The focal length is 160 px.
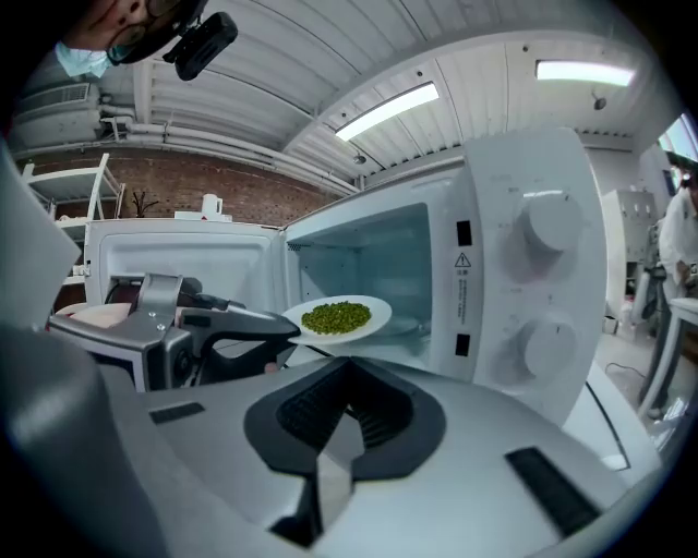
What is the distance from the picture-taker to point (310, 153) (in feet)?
6.733

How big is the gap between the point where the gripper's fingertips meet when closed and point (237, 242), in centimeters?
25.3

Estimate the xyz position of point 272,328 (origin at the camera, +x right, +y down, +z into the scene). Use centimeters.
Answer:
(-6.4, 4.4, 12.6)

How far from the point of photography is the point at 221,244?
0.744 ft

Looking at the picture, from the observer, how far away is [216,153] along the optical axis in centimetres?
131.6

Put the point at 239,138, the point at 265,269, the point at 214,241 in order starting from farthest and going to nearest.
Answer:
the point at 239,138 → the point at 265,269 → the point at 214,241

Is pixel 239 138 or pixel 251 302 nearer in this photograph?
pixel 251 302

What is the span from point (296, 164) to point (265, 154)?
43.0cm

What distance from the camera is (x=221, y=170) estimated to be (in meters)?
1.496

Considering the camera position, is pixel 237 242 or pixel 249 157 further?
pixel 249 157

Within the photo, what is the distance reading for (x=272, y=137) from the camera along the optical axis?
5.443 feet

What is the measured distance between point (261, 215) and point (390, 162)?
7.101 ft

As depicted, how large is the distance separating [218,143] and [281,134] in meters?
0.780

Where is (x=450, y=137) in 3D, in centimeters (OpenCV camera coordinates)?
(135.7, -184.4, 161.2)

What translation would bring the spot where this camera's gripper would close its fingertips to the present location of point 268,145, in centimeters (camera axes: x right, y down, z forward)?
(-109.7, -184.2, 168.0)

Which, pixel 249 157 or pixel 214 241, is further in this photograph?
pixel 249 157

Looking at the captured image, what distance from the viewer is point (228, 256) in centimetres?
23.8

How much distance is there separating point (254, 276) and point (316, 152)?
2.529m

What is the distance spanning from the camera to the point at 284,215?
2183 mm

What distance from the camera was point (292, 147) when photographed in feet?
5.619

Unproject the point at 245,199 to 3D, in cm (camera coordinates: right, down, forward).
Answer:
(-130.1, -95.4, 177.7)

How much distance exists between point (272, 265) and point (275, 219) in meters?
2.136

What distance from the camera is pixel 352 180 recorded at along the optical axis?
9.623ft

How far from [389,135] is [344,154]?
0.727 meters

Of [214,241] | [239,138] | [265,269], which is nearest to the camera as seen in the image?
[214,241]
